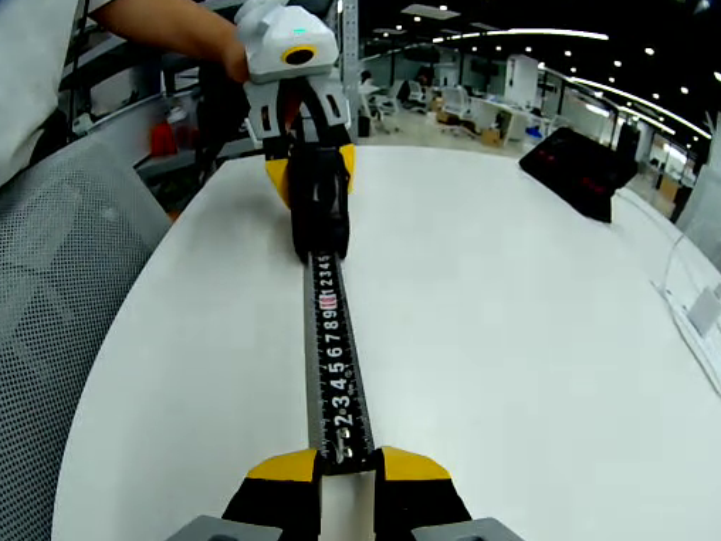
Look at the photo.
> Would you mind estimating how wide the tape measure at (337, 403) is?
About 2.6 cm
